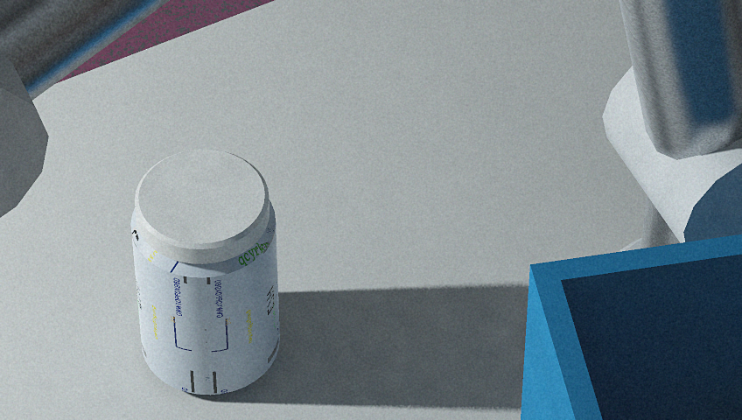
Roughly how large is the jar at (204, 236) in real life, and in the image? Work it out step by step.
Real size ~ 13.0 cm
Edges: (198, 150), (215, 393)
Size in pixels = sqrt((215 - 198)**2 + (393 - 150)**2) = 244 px
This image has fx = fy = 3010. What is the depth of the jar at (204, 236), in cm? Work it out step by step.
Depth = focal length * real size / size in pixels = 3010 * 13.0 / 244 = 160.4 cm
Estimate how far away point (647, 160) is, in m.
1.448
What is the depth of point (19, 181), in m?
1.064
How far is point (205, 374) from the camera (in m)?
1.532
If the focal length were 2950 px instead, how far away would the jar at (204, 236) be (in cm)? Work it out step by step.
Depth = focal length * real size / size in pixels = 2950 * 13.0 / 244 = 157.2 cm
